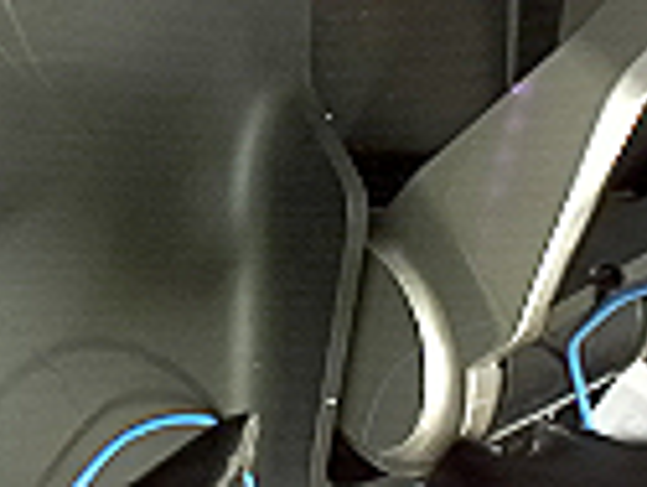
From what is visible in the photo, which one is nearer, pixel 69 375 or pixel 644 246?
pixel 644 246

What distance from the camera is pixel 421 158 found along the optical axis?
1.000 ft

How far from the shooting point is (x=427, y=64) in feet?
0.959

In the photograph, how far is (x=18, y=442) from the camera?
0.174 metres

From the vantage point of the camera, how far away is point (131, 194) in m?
0.179

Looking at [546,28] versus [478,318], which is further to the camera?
[546,28]

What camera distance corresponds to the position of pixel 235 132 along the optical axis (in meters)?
0.196

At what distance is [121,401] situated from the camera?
0.637 feet

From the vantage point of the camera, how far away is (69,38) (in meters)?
0.157

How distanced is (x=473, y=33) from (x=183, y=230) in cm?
23.5

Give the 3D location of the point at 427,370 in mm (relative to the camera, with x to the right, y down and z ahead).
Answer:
(41, 50, 183)

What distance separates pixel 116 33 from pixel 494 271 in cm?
16.0

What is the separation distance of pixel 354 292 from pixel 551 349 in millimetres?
88

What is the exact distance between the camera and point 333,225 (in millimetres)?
195

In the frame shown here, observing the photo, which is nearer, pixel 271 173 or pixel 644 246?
pixel 644 246

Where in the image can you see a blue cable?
(577, 354)

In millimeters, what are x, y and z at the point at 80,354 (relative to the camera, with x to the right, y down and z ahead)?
(-98, 45, 181)

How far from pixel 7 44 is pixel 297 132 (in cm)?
10.7
